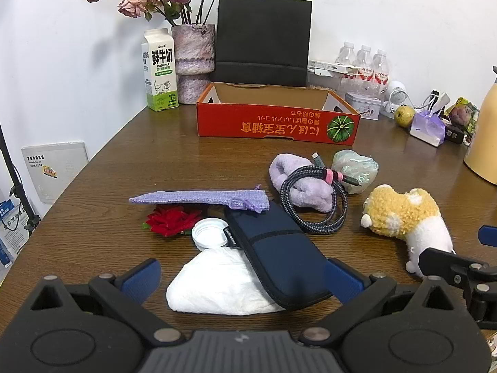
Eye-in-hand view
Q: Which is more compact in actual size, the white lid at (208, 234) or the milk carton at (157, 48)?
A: the white lid
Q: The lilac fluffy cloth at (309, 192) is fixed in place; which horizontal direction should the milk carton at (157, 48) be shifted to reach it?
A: right
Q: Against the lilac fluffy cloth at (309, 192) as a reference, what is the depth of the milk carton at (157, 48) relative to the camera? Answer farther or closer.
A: farther
